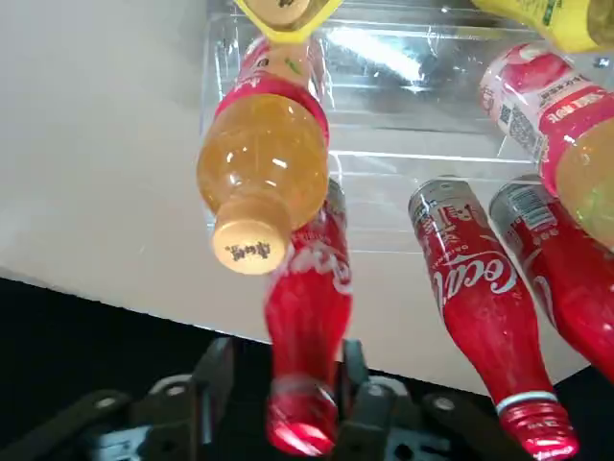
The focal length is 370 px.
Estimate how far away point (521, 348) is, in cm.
18.6
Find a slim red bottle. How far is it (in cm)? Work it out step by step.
Location: (308, 307)
Edge pixels: (264, 311), (347, 321)
Size in the image = √((347 − 264)² + (321 − 311)²) = 84 px
Real size ≈ 3.7 cm
Distance from the camera = focal length × real size ÷ size in the image = 370 × 3.7 ÷ 84 = 16.3 cm
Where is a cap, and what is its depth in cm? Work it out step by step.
Location: (252, 230)
Edge pixels: (244, 272), (259, 196)
Size in the image = √((259 − 244)² + (272 − 196)²) = 77 px
Real size ≈ 3.1 cm
Distance from the camera = focal length × real size ÷ size in the image = 370 × 3.1 ÷ 77 = 14.9 cm
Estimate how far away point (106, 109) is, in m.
0.410
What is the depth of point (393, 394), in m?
0.103
